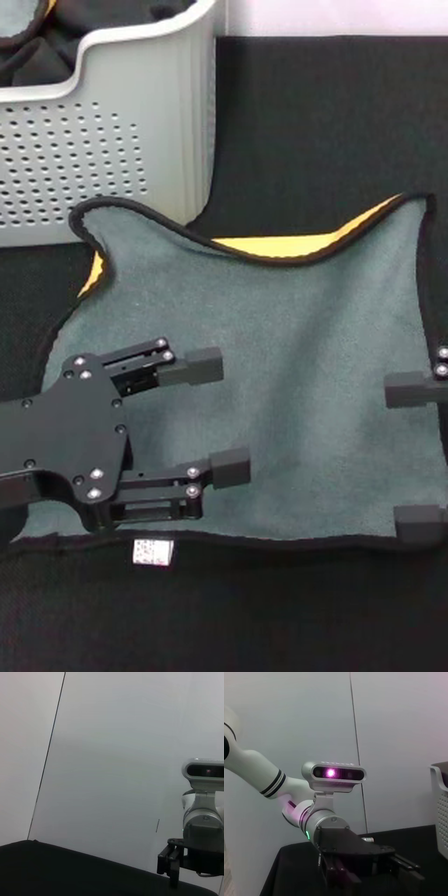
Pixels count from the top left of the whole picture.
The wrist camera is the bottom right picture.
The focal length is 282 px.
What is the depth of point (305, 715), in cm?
72.5
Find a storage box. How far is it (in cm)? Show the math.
Pixel: (444, 807)
Edges: (443, 762), (443, 855)
Size in the image = 855 - 762 = 93 px
Physical size ~ 19.2 cm
Depth = focal length * physical size / size in the image = 282 * 19.2 / 93 = 58.2 cm
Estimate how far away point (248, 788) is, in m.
0.767
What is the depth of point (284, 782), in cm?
48.9
